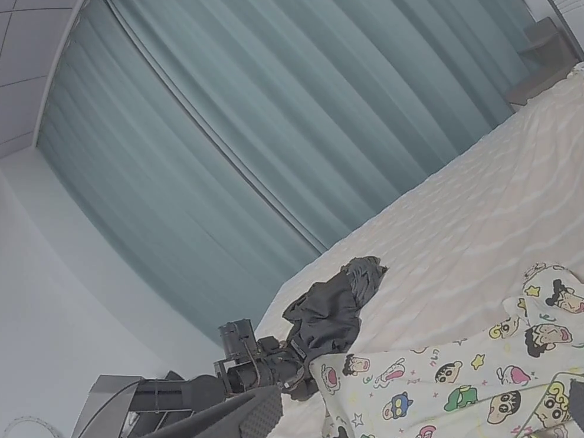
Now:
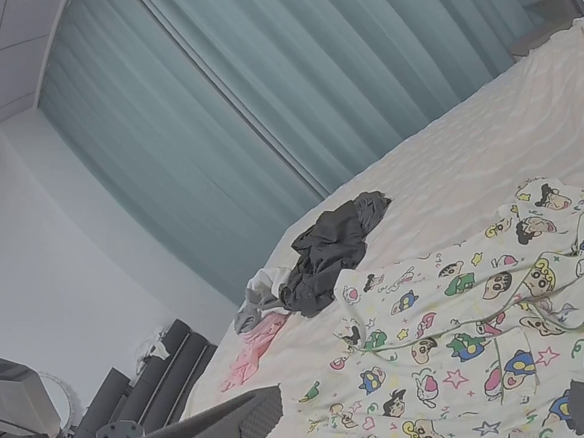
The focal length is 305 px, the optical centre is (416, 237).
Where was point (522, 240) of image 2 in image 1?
[533, 352]
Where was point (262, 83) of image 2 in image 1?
[256, 136]
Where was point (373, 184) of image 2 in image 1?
[368, 246]
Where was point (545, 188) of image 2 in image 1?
[558, 285]
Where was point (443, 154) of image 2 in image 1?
[441, 218]
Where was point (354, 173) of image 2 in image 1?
[350, 229]
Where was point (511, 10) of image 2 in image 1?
[506, 58]
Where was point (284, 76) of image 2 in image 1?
[279, 129]
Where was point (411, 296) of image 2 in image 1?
[404, 399]
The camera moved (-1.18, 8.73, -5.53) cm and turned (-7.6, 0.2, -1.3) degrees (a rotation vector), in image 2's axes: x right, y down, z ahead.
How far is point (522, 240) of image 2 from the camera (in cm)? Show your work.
In image 1: (533, 352)
Lens distortion: too large to triangulate
Depth by eye ≈ 39.8 cm
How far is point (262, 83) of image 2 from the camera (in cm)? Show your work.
In image 1: (256, 136)
Lens distortion: too large to triangulate
Depth by eye ≈ 149.9 cm
